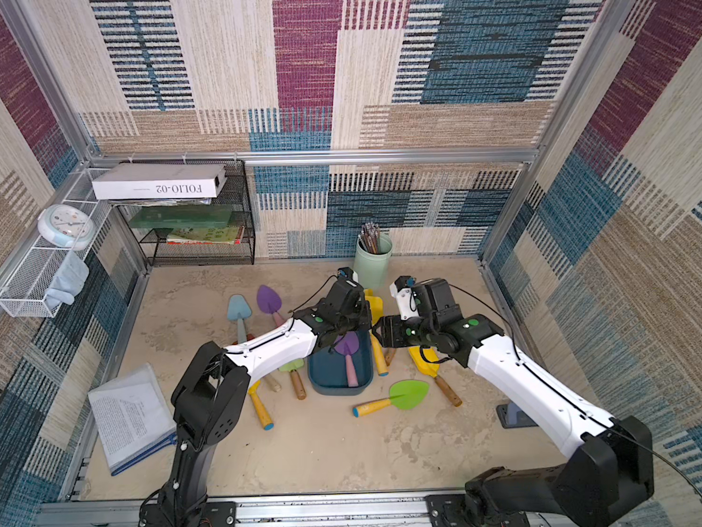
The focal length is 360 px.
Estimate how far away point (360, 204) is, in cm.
111.0
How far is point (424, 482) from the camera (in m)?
0.799
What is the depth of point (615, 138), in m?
0.749
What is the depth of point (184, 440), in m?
0.555
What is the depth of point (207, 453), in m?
0.580
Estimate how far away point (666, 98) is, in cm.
64.2
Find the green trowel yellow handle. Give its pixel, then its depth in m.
(407, 394), 0.927 m
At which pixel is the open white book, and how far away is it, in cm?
(144, 427), 87.5 cm
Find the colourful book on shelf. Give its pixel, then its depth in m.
(226, 235), 1.026 m
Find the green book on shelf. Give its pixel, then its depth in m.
(148, 217), 1.003 m
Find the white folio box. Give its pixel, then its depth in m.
(195, 180), 0.799 m
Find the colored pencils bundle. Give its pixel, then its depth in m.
(369, 235), 1.052 m
